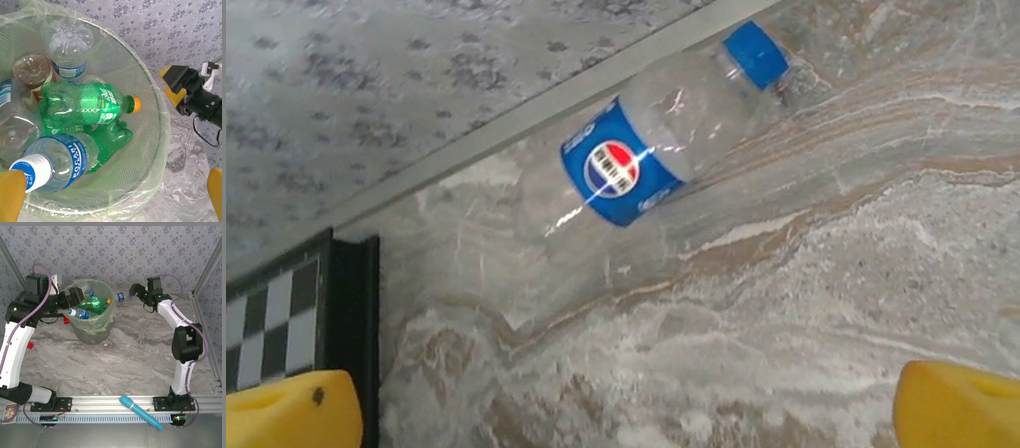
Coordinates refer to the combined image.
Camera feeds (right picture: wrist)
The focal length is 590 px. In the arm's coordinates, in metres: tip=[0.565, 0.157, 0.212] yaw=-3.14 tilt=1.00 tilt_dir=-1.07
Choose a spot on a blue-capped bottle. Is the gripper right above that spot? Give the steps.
Blue-capped bottle: pixel (655, 134)
Where the gripper would land: (911, 399)
Offset right in the image ≈ -0.075 m
Offset up in the image ≈ 0.116 m
Image right, in the arm's axes = (cos(yaw), sin(yaw)) = (cos(-3.14), sin(-3.14)) = (-1.000, -0.002)
Image up, in the arm's axes = (-sin(yaw), cos(yaw)) = (0.002, -1.000)
Move = offset right * image right + offset up * image up = -0.075 * (-1.000, -0.002) + 0.116 * (0.002, -1.000) = (0.075, -0.116) m
Target = tip + move = (0.565, 0.157) + (0.075, -0.116) = (0.640, 0.041) m
Distance to move = sqrt(0.075^2 + (-0.116)^2) = 0.138 m
Lined up (within 0.02 m)? 0.138 >= 0.02, so no
